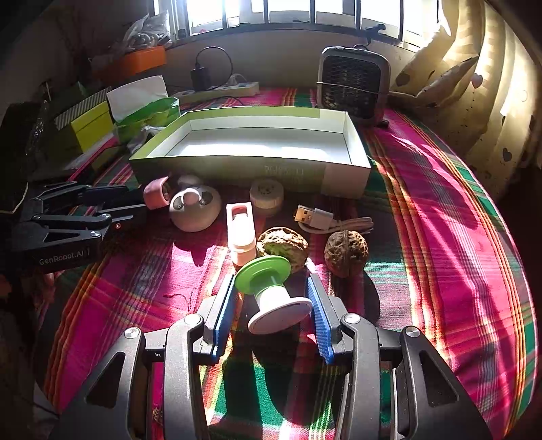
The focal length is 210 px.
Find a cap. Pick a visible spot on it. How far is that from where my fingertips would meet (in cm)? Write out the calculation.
Where the fingertips would meet: pixel (270, 284), depth ~ 12.9 cm
Cap: pixel (267, 196), depth ~ 15.7 cm
Ahead = object depth - fingertip depth = 15.7 - 12.9 = 2.8 cm
Right of the fingertips ~ -0.3 cm
Down from the fingertips ~ -6.0 cm
Distance = sqrt(ahead**2 + right**2 + down**2) = sqrt(2.8**2 + (-0.3)**2 + (-6.0)**2) = 6.6 cm
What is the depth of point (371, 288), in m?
0.122
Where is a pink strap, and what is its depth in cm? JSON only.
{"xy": [156, 193], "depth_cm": 14.9}
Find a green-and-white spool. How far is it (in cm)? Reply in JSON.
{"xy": [271, 298], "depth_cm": 9.5}
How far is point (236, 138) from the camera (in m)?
0.262
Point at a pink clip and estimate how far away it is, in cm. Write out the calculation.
Position in the image: (241, 234)
Edge pixels: (227, 235), (255, 233)
Apparent size = sqrt((255 - 227)**2 + (235 - 233)**2) = 28 px
Real size ~ 1.7 cm
Distance = focal length * real size / apparent size = 210 * 1.7 / 28 = 12.8 cm
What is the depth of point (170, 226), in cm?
16.7
